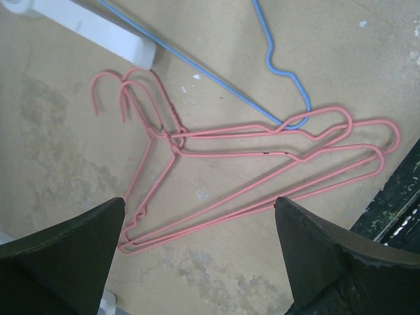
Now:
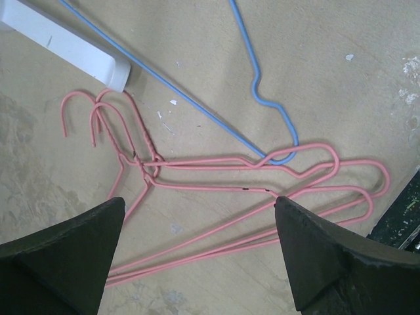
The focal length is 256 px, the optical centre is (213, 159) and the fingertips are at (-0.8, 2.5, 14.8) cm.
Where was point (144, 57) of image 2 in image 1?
[166, 36]
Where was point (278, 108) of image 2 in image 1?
[292, 77]
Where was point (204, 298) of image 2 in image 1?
[229, 257]
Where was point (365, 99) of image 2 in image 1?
[378, 63]
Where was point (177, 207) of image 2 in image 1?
[202, 175]
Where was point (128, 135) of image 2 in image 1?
[155, 110]
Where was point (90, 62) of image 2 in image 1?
[118, 42]
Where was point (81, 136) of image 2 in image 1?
[110, 113]
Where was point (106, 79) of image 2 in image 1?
[134, 58]
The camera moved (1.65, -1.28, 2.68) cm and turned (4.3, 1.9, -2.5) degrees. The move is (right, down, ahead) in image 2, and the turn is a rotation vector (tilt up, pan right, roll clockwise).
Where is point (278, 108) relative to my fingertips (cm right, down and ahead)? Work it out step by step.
In image 1: (292, 77)
Lens distortion: small
Without the rotation = (292, 77) rotated by (-4.3, -1.9, 2.5) degrees = (284, 102)
Parallax in x = 284 - 278 = 6 px, too small to triangulate
Depth ≈ 23.6 cm
Right of the camera = (x - centre x) × depth / focal length = (278 - 213) × 23.6 / 256 = 6.0 cm
Down from the camera = (y - centre y) × depth / focal length = (108 - 159) × 23.6 / 256 = -4.7 cm
From the fingertips = (right, down, depth) - fingertips = (6.0, -4.7, 23.6) - (-0.8, 2.5, 14.8) = (6.8, -7.2, 8.8) cm
Would the fingertips close on that exact spot? no
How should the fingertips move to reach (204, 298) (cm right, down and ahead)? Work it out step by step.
In image 1: (229, 257)
Lens distortion: small, but the point shifts too little to triangulate reliably
Depth ≈ 33.3 cm
Right of the camera ≈ -1.2 cm
Down from the camera ≈ 18.3 cm
From the fingertips = (right, down, depth) - fingertips = (-1.2, 18.3, 33.3) - (-0.8, 2.5, 14.8) = (-0.4, 15.8, 18.5) cm
Would the fingertips close on that exact spot? no
